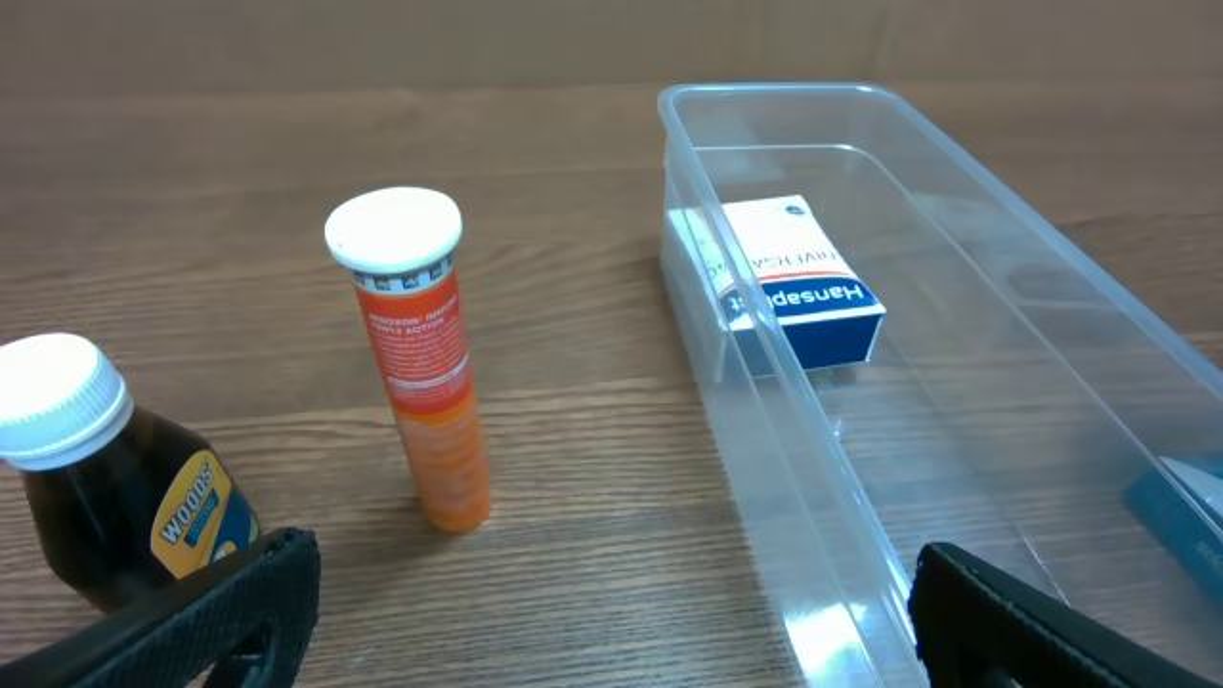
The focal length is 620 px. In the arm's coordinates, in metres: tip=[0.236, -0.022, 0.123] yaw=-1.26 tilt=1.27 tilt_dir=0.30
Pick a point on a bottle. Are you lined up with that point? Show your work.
Bottle: at (106, 486)
Going straight down, the gripper lands: below the image
Error right in the image ≈ -0.129 m
Error up in the image ≈ 0.043 m
Image right, in the arm's axes = (cos(yaw), sin(yaw)) = (cos(-1.26), sin(-1.26)) = (0.306, -0.952)
Image up, in the arm's axes = (-sin(yaw), cos(yaw)) = (0.952, 0.306)
Move = error right × image right + error up × image up = -0.129 × (0.306, -0.952) + 0.043 × (0.952, 0.306) = (0.001, 0.136) m
Goal = tip + move = (0.236, -0.022) + (0.001, 0.136) = (0.237, 0.114) m
Length of the move = √(0.001² + 0.136²) = 0.136 m
Lined up (within 0.02 m)? 0.136 ≥ 0.02, so no
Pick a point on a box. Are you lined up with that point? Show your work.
Box: at (793, 287)
Going straight down, the gripper lands: below the image
Error right in the image ≈ 0.088 m
Error up in the image ≈ 0.184 m
Image right, in the arm's axes = (cos(yaw), sin(yaw)) = (cos(-1.26), sin(-1.26)) = (0.306, -0.952)
Image up, in the arm's axes = (-sin(yaw), cos(yaw)) = (0.952, 0.306)
Move = error right × image right + error up × image up = 0.088 × (0.306, -0.952) + 0.184 × (0.952, 0.306) = (0.202, -0.027) m
Goal = tip + move = (0.236, -0.022) + (0.202, -0.027) = (0.438, -0.049) m
Length of the move = √(0.202² + (-0.027)²) = 0.204 m
Lined up (within 0.02 m)? 0.204 ≥ 0.02, so no
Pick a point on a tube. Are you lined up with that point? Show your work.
Tube: at (423, 354)
Going straight down, the gripper lands: below the image
Error right in the image ≈ -0.051 m
Error up in the image ≈ 0.077 m
Image right, in the arm's axes = (cos(yaw), sin(yaw)) = (cos(-1.26), sin(-1.26)) = (0.306, -0.952)
Image up, in the arm's axes = (-sin(yaw), cos(yaw)) = (0.952, 0.306)
Move = error right × image right + error up × image up = -0.051 × (0.306, -0.952) + 0.077 × (0.952, 0.306) = (0.058, 0.072) m
Goal = tip + move = (0.236, -0.022) + (0.058, 0.072) = (0.294, 0.050) m
Length of the move = √(0.058² + 0.072²) = 0.092 m
Lined up (within 0.02 m)? 0.092 ≥ 0.02, so no
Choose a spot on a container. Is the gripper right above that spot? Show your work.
Container: at (994, 364)
Going straight down, the gripper lands: below the image
Error right in the image ≈ 0.175 m
Error up in the image ≈ 0.150 m
Image right, in the arm's axes = (cos(yaw), sin(yaw)) = (cos(-1.26), sin(-1.26)) = (0.306, -0.952)
Image up, in the arm's axes = (-sin(yaw), cos(yaw)) = (0.952, 0.306)
Move = error right × image right + error up × image up = 0.175 × (0.306, -0.952) + 0.150 × (0.952, 0.306) = (0.196, -0.121) m
Goal = tip + move = (0.236, -0.022) + (0.196, -0.121) = (0.432, -0.143) m
Length of the move = √(0.196² + (-0.121)²) = 0.230 m
Lined up (within 0.02 m)? 0.230 ≥ 0.02, so no
